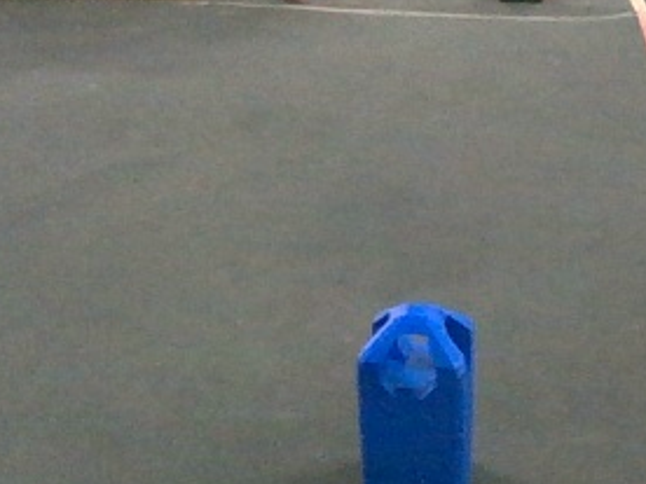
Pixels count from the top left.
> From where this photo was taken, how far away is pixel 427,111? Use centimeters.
Approx. 101.4 cm
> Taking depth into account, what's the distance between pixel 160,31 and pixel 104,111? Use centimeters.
Approx. 38.8 cm
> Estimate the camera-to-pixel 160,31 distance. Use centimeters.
Approx. 140.1 cm
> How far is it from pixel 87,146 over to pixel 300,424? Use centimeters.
Approx. 52.9 cm
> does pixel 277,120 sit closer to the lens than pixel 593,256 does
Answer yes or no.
No
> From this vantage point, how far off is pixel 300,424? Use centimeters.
Approx. 48.7 cm
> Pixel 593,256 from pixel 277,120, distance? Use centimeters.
Approx. 43.1 cm
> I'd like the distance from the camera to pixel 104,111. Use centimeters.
Approx. 104.6 cm
